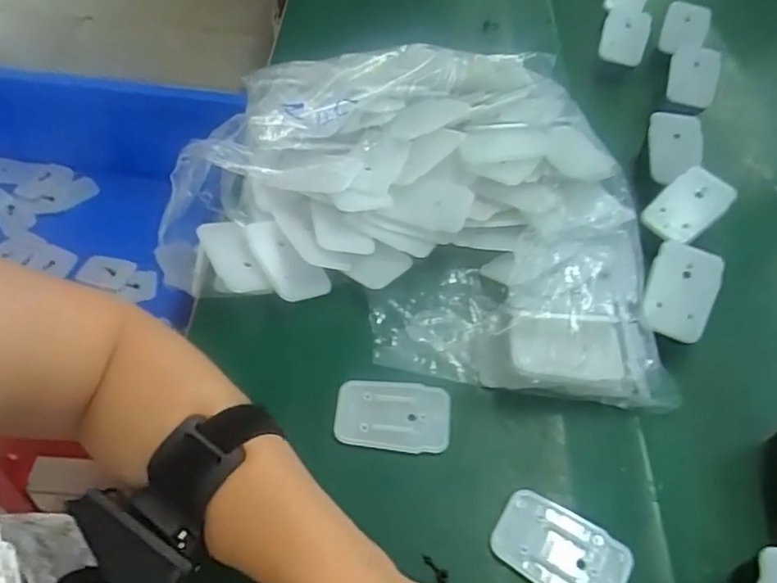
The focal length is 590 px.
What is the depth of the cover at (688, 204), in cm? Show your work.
Edges: (658, 236), (717, 177)
True size ~ 6.4 cm
Size in the image = sqrt((717 - 658)**2 + (236 - 177)**2) = 83 px
Depth = focal length * true size / size in the image = 590 * 6.4 / 83 = 45.5 cm
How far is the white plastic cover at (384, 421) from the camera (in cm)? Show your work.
Edges: (335, 414), (450, 420)
True size ~ 7.2 cm
Size in the image = sqrt((450 - 335)**2 + (420 - 414)**2) = 115 px
Depth = focal length * true size / size in the image = 590 * 7.2 / 115 = 36.9 cm
